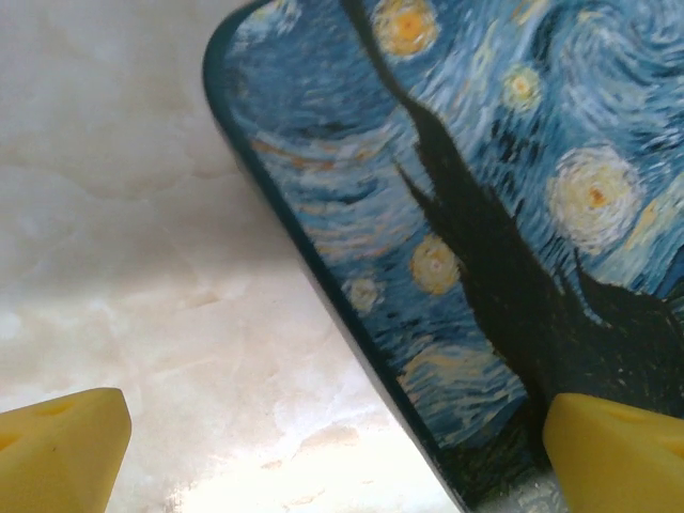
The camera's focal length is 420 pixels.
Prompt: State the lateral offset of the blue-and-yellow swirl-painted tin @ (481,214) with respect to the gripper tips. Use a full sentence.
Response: The horizontal offset in the image from the tool tip to the blue-and-yellow swirl-painted tin @ (481,214) is 1.2 in to the right.

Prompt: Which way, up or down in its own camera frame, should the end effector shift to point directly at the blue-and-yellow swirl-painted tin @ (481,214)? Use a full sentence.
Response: Per the wrist feed, pointing the jaws at the blue-and-yellow swirl-painted tin @ (481,214) needs a move up.

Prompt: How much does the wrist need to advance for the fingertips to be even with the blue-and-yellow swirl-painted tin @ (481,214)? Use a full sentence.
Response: In the gripper's forward direction, the gap from the tips to the blue-and-yellow swirl-painted tin @ (481,214) measures 0.5 in.

